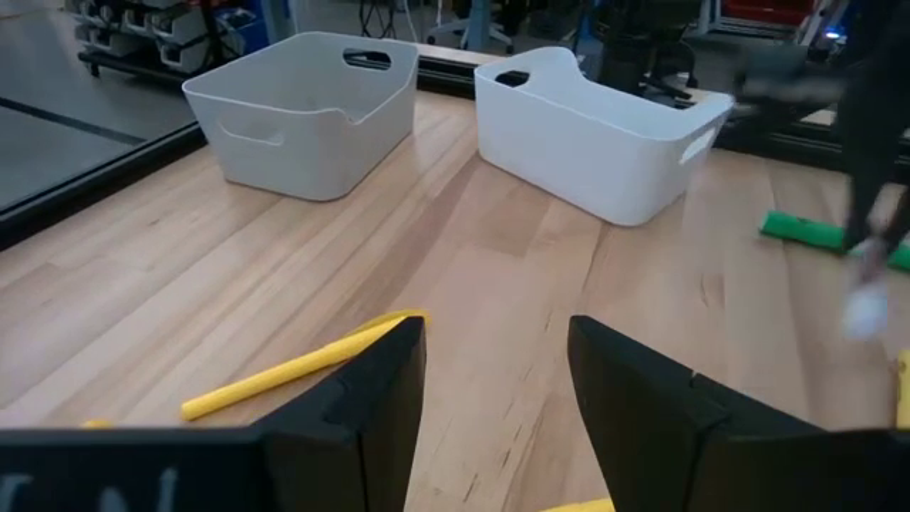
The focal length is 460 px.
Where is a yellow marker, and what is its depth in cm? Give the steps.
Position in the image: (209, 403)
Edges: (182, 417), (423, 311)
Size in pixels = sqrt((423 - 182)^2 + (417 - 311)^2) = 263 px
Physical size ≈ 14.0 cm
Depth = focal length * physical size / size in pixels = 460 * 14.0 / 263 = 24.5 cm
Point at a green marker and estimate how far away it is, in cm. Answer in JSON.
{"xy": [785, 226], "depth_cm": 36.5}
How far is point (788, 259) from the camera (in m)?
0.352
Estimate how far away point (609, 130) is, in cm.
33.2
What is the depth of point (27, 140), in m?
2.299
